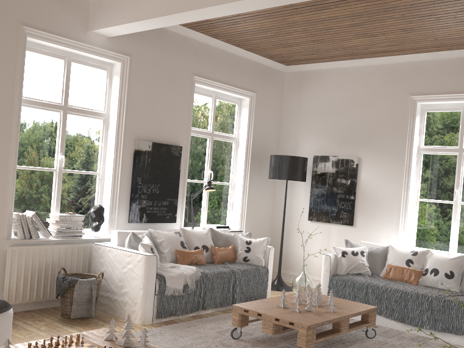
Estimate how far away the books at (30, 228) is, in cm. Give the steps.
Edge pixels: (27, 215), (34, 238)
Physical size: about 22.4 cm
Apparent size = sqrt((34 - 27)^2 + (238 - 215)^2) = 24 px
Focal length: about 540 px
Depth = focal length * physical size / apparent size = 540 * 22.4 / 24 = 504.0 cm
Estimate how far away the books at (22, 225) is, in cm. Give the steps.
Edge pixels: (18, 212), (24, 238)
Physical size: about 24.7 cm
Apparent size = sqrt((24 - 18)^2 + (238 - 212)^2) = 27 px
Depth = focal length * physical size / apparent size = 540 * 24.7 / 27 = 494.0 cm
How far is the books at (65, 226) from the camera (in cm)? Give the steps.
Edge pixels: (49, 226), (82, 226)
Physical size: about 33.4 cm
Apparent size = 82 - 49 = 33 px
Depth = focal length * physical size / apparent size = 540 * 33.4 / 33 = 546.5 cm
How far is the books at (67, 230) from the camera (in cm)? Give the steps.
Edge pixels: (48, 229), (82, 230)
Physical size: about 34.2 cm
Apparent size = sqrt((82 - 48)^2 + (230 - 229)^2) = 34 px
Depth = focal length * physical size / apparent size = 540 * 34.2 / 34 = 543.2 cm
